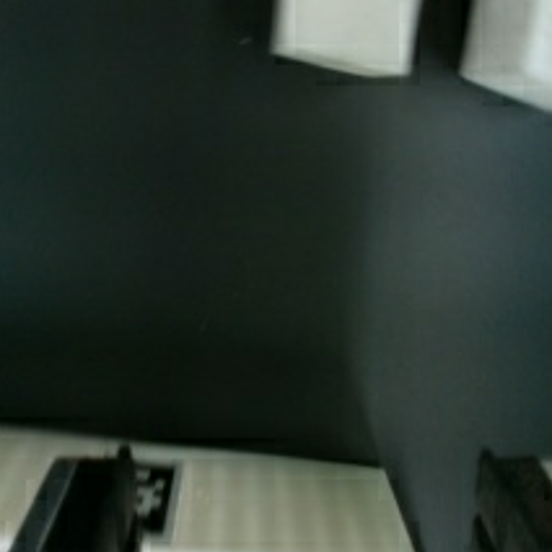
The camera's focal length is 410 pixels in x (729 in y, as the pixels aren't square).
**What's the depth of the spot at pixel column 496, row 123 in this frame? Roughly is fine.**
About 133 millimetres.

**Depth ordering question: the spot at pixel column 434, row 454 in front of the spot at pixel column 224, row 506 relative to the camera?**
No.

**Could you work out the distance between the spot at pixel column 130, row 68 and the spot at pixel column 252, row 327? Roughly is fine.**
About 58 millimetres.

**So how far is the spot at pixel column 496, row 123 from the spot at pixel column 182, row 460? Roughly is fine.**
About 119 millimetres.

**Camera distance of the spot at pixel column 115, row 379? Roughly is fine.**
About 133 millimetres.

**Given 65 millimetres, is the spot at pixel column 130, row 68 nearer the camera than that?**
No.

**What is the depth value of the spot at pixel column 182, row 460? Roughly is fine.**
About 135 millimetres.

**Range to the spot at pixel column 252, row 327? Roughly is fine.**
About 135 millimetres.

